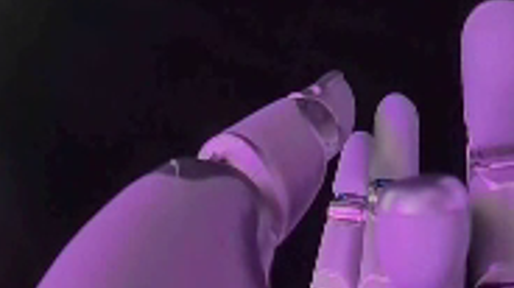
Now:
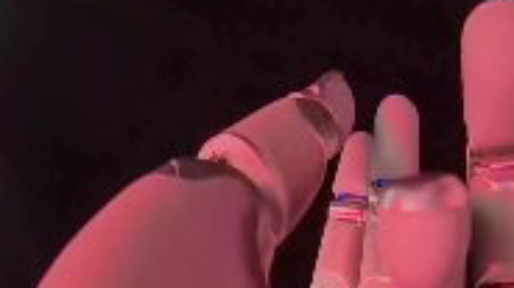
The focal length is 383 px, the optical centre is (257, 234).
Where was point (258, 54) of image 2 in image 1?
[263, 42]
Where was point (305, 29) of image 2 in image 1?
[310, 16]
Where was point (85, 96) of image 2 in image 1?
[90, 88]
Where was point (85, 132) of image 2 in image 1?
[91, 124]
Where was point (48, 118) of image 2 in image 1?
[54, 111]
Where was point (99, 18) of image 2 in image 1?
[103, 9]
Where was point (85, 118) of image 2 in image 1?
[90, 110]
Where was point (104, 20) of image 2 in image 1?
[109, 12]
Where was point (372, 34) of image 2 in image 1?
[378, 21]
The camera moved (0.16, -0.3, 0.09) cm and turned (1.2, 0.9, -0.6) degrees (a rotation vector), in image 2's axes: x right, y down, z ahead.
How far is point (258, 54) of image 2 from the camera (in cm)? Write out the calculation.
In image 1: (263, 42)
Lens distortion: too large to triangulate
Depth by eye ≈ 70.9 cm
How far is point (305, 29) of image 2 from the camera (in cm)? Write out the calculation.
In image 1: (310, 16)
Lens distortion: too large to triangulate
Depth by eye ≈ 70.1 cm
